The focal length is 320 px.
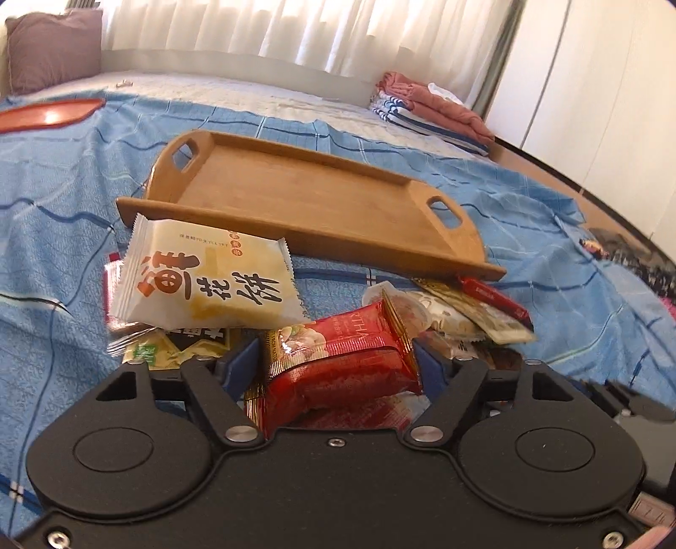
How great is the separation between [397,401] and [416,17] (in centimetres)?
184.1

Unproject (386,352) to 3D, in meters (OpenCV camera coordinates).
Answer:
(0.022, 0.038, 0.134)

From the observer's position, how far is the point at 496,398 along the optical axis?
0.280 ft

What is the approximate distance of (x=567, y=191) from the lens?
0.973 metres

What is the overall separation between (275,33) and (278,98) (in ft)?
1.756

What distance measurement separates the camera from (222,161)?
0.358m

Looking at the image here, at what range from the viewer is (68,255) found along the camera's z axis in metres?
0.160

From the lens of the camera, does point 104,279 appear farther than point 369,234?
No

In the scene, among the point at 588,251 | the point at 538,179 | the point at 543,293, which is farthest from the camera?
the point at 538,179

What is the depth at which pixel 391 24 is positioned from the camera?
1283 millimetres

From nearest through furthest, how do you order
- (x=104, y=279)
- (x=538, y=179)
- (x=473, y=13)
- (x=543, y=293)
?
(x=104, y=279) < (x=543, y=293) < (x=538, y=179) < (x=473, y=13)

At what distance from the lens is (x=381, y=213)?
361mm

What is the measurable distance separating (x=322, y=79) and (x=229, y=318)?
160.2cm

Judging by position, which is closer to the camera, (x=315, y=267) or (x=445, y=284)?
(x=315, y=267)

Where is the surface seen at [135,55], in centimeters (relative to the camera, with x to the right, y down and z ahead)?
(-101.8, -107.1, 108.1)

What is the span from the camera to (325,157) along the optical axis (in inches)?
17.57

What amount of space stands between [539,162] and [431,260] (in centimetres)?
123.6

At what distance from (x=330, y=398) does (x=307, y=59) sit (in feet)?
5.265

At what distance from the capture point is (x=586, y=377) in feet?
0.721

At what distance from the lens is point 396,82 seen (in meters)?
1.377

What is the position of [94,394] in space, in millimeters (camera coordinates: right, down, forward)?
(-67, 36, 63)

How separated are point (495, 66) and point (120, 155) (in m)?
1.904
